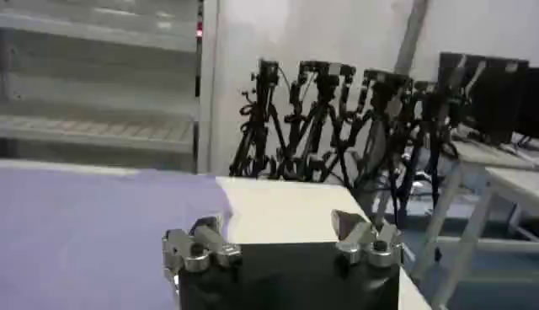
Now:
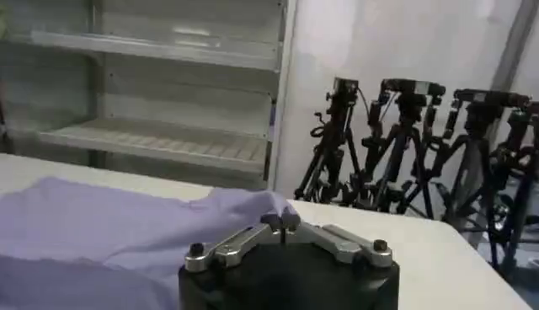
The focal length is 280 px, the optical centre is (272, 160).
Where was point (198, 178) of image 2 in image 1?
[129, 160]
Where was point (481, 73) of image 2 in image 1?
[387, 53]
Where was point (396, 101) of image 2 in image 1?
[314, 80]
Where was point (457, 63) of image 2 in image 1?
[369, 44]
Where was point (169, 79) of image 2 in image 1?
[86, 57]
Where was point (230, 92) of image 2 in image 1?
[156, 71]
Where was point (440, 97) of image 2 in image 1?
[351, 76]
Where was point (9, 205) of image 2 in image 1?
out of view
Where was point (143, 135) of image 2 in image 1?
[62, 119]
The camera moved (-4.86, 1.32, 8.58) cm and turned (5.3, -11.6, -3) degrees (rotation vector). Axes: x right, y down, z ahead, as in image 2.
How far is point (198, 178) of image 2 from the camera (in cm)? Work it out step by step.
Same point in image 1: (129, 160)
Lens distortion: small
With the camera's turn undone = (129, 160) rotated by (-5.3, 11.6, 3) degrees = (194, 180)
Shift in x = 194 - 198 = -4 px, too small to triangulate
Depth by eye ≈ 142.6 cm
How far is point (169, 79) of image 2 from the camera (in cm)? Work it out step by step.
Same point in image 1: (86, 57)
Lens distortion: small
With the camera's turn undone = (86, 57) rotated by (-5.3, 11.6, 3) degrees = (167, 87)
Shift in y = 87 - 79 = 8 px, too small to triangulate
Depth by eye ≈ 133.8 cm
